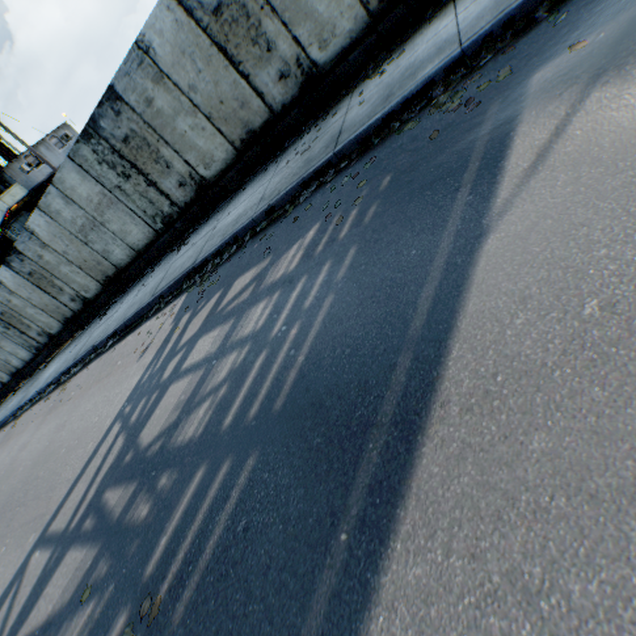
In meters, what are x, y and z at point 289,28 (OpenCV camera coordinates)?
(-0.57, -5.25, 7.90)

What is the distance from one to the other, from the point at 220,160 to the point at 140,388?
19.8 feet

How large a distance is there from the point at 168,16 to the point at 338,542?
9.50m

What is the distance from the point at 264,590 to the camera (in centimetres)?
225

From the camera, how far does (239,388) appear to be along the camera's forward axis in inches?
158

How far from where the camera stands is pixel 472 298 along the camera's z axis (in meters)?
2.69

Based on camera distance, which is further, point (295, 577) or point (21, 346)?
point (21, 346)

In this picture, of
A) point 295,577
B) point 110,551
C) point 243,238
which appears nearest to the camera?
point 295,577

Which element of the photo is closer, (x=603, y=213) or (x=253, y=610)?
(x=253, y=610)

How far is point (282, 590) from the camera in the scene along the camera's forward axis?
7.14 feet

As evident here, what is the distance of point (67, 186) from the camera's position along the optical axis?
1110 cm

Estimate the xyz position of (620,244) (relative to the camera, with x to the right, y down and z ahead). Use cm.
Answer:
(148, -35, 224)

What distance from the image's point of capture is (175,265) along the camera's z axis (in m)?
9.86

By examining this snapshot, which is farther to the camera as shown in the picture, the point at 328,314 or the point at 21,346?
the point at 21,346

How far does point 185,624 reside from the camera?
2465mm

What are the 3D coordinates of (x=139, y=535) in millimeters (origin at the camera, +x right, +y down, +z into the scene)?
(-1591, 1939, 3503)

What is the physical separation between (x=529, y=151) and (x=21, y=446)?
1269 cm

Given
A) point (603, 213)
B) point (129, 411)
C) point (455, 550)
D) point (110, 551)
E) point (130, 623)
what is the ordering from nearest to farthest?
1. point (455, 550)
2. point (603, 213)
3. point (130, 623)
4. point (110, 551)
5. point (129, 411)

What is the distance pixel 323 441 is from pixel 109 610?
2.30m

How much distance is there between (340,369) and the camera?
3121 mm

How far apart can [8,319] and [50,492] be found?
13.5m

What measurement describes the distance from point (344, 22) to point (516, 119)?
5484mm

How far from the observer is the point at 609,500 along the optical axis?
5.11 ft
